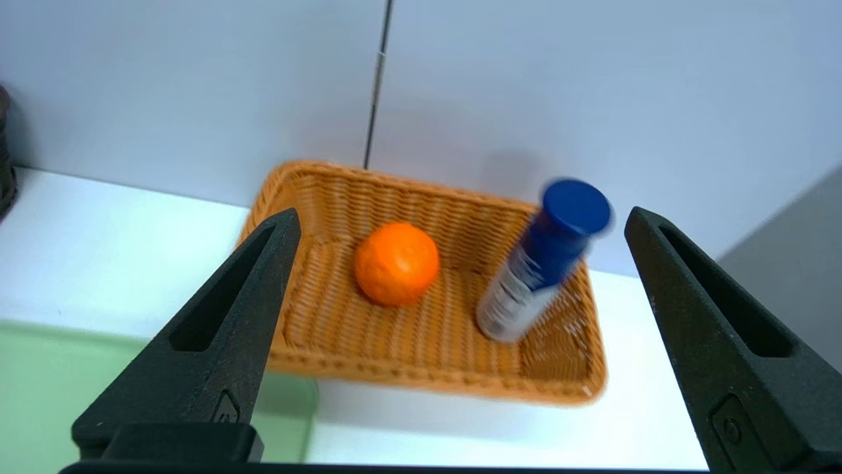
To guide a person at the camera from the orange at (397,264) to the bottle at (540,270), do I say go right or left?
right
To guide a person at the camera from the orange at (397,264) to the bottle at (540,270), do I say go right or left?
right
